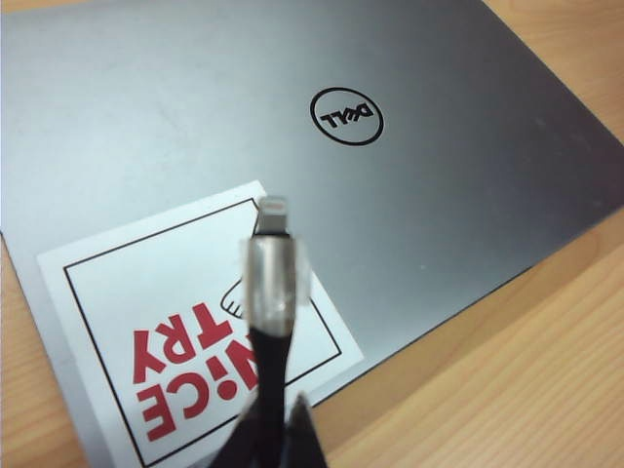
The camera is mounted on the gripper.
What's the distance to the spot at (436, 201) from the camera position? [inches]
8.6in
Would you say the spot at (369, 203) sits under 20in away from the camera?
yes
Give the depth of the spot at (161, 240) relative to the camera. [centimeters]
17.5cm
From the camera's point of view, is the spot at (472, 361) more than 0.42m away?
no
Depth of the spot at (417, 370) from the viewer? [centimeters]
19.5cm
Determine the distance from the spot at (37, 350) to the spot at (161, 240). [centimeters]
5.9cm
